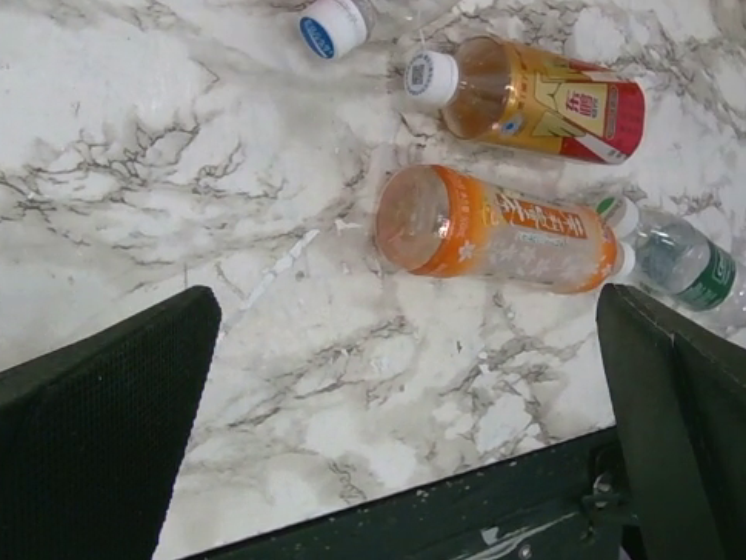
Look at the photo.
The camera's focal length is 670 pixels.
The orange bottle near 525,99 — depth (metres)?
The orange bottle near 525,99 is at a depth of 0.395 m.

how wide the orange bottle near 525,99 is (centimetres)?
Edge to edge, the orange bottle near 525,99 spans 6.1 cm.

